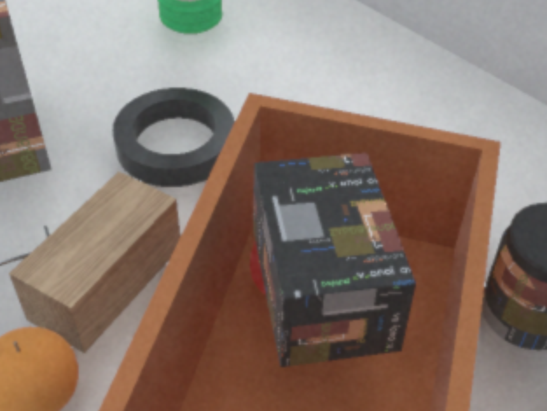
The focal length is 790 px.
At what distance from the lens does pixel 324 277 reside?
0.48m

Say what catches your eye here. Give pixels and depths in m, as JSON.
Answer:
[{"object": "block", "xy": [98, 261], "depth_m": 0.593}]

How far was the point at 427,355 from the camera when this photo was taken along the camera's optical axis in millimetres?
604

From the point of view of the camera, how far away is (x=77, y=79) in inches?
32.61

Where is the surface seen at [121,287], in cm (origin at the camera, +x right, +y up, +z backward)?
(-11.6, -6.3, -61.7)

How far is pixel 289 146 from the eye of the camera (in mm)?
643

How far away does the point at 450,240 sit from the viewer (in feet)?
2.20

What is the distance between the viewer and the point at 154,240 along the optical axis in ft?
2.08

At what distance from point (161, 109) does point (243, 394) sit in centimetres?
31.4

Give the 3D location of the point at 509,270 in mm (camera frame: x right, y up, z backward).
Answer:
(171, -47, -567)

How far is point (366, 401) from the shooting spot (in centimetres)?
57.8

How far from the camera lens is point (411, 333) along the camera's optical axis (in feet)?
2.03
